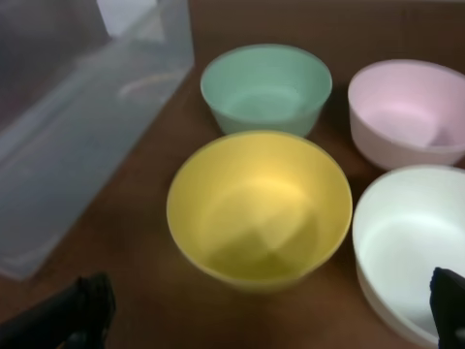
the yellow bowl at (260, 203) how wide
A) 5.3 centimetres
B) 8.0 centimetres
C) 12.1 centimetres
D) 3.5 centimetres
C
